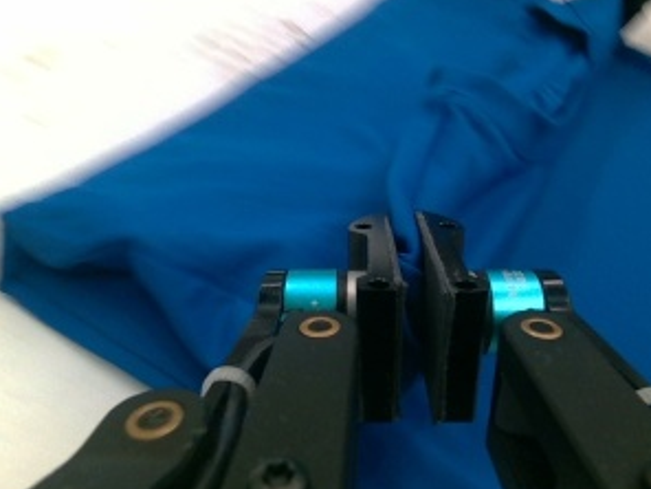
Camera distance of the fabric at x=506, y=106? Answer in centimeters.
21.2 centimeters
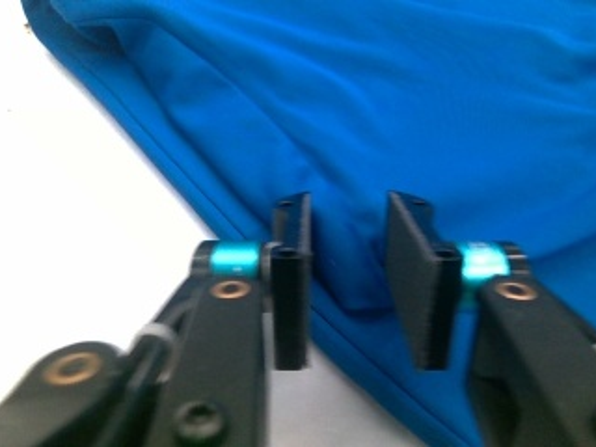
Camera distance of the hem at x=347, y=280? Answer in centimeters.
10.0 centimeters
